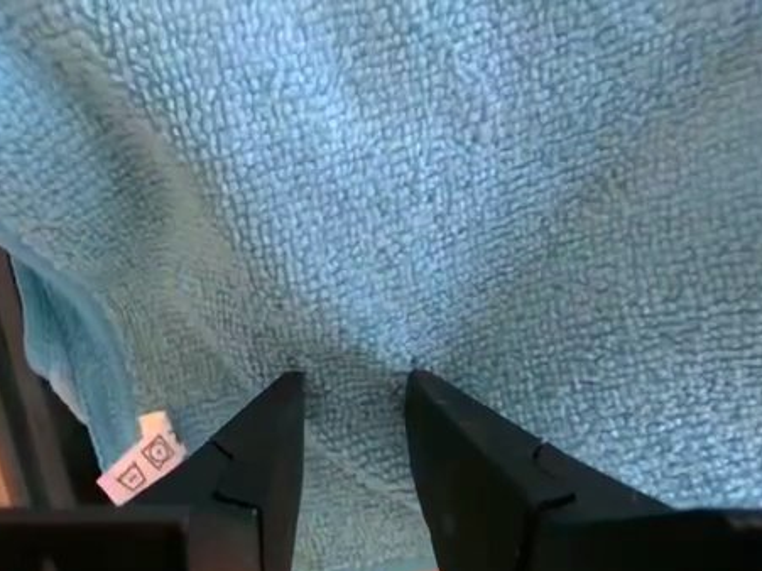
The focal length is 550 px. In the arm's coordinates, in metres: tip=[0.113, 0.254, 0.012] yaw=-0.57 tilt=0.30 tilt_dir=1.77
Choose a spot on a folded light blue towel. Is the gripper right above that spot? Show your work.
Folded light blue towel: pixel (338, 338)
Going straight down, the gripper lands at: (354, 402)
Offset right in the image ≈ -0.003 m
Offset up in the image ≈ 0.014 m
Image right, in the arm's axes = (cos(yaw), sin(yaw)) = (cos(-0.57), sin(-0.57)) = (0.842, -0.540)
Image up, in the arm's axes = (-sin(yaw), cos(yaw)) = (0.540, 0.842)
Move = offset right × image right + offset up × image up = -0.003 × (0.842, -0.540) + 0.014 × (0.540, 0.842) = (0.005, 0.013) m
New position = tip + move = (0.113, 0.254) + (0.005, 0.013) = (0.118, 0.267) m
Length of the move = √(0.005² + 0.013²) = 0.014 m
Lined up (within 0.02 m)? 0.014 < 0.02, so yes
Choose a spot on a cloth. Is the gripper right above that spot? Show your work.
Cloth: pixel (347, 387)
Going straight down, the gripper lands at: (354, 402)
Offset right in the image ≈ -0.002 m
Offset up in the image ≈ 0.003 m
Image right, in the arm's axes = (cos(yaw), sin(yaw)) = (cos(-0.57), sin(-0.57)) = (0.842, -0.540)
Image up, in the arm's axes = (-sin(yaw), cos(yaw)) = (0.540, 0.842)
Move = offset right × image right + offset up × image up = -0.002 × (0.842, -0.540) + 0.003 × (0.540, 0.842) = (0.000, 0.004) m
New position = tip + move = (0.113, 0.254) + (0.000, 0.004) = (0.113, 0.258) m
Length of the move = √(0.000² + 0.004²) = 0.004 m
Lined up (within 0.02 m)? 0.004 < 0.02, so yes
